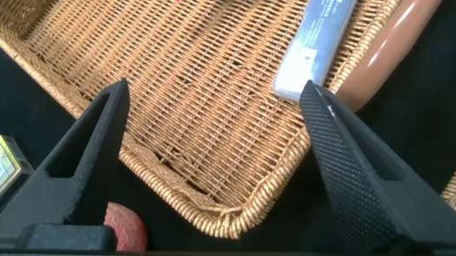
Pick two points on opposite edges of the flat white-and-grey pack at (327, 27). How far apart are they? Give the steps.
Real size ≈ 3.5 cm
Edge pixels: (302, 17), (342, 34)
Size in the image = √((342 - 302)² + (34 - 17)²) = 43 px
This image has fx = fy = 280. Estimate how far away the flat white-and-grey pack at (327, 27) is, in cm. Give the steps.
Distance = focal length · real size / size in the image = 280 · 3.5 / 43 = 22.8 cm
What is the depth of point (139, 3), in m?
0.321
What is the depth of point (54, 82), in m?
0.252
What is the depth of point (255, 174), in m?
0.229
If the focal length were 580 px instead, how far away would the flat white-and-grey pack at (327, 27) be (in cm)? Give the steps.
Distance = focal length · real size / size in the image = 580 · 3.5 / 43 = 47.2 cm
